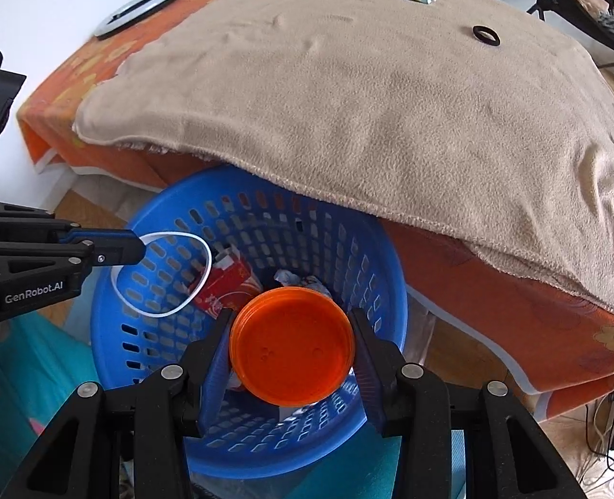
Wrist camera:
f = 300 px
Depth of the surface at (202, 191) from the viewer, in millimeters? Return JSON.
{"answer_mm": 252}

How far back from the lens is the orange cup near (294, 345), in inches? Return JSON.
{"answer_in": 4.1}

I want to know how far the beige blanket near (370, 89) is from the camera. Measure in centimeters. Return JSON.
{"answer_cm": 18.9}

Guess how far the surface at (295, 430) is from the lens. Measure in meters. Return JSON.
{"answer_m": 0.217}

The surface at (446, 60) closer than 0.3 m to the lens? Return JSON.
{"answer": true}

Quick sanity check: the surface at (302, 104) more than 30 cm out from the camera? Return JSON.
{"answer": false}

